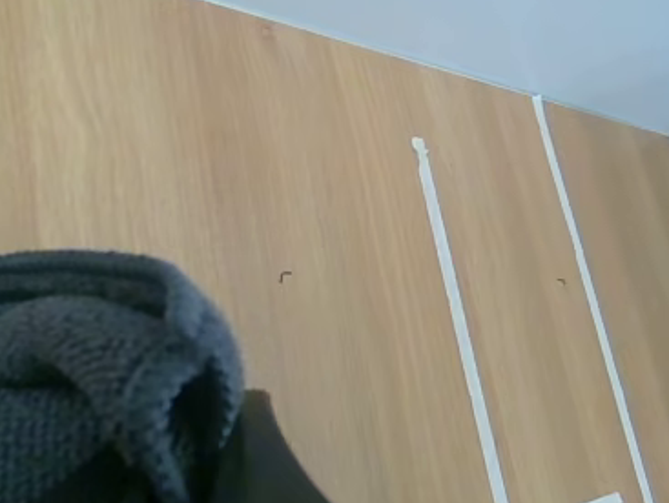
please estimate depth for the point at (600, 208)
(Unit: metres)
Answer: 0.598m
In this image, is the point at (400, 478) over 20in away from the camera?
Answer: No
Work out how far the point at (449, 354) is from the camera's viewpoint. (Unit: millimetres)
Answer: 413mm
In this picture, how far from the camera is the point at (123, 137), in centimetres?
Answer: 30.7cm
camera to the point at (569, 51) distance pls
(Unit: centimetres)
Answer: 50.8cm
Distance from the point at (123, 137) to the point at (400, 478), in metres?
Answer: 0.213m
